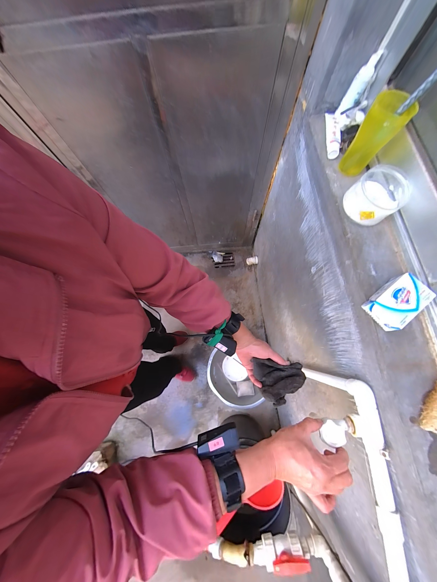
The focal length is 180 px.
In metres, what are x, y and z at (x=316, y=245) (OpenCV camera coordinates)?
(0.292, -0.135, 0.548)

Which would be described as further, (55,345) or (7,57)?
(7,57)

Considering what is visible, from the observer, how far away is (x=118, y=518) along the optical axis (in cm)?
22.9

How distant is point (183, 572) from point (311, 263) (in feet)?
5.771

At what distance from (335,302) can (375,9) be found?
60.3cm

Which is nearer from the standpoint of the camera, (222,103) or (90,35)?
(90,35)

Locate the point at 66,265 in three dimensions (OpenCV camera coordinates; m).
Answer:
(-0.148, -0.024, 0.180)

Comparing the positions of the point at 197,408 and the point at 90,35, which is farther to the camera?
the point at 197,408

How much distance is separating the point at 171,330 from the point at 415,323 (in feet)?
4.076

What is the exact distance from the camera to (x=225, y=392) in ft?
3.868

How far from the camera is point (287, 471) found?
0.299 meters

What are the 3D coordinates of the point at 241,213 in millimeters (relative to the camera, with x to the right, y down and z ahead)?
(136, -460, 1092)

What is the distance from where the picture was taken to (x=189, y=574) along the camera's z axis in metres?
1.008

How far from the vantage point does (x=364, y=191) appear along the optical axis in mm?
415

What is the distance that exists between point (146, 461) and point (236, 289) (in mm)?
1194

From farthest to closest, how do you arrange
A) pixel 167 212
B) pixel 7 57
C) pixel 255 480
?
pixel 167 212, pixel 7 57, pixel 255 480

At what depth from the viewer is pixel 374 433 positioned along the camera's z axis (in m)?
0.358

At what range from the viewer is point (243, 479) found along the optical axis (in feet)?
0.939

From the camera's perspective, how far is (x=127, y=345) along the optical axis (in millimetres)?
273

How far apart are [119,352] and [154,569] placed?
26.0 cm

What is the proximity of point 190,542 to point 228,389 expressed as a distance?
1004 mm

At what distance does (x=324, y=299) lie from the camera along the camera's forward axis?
0.532 meters

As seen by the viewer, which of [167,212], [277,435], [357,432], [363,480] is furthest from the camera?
[167,212]
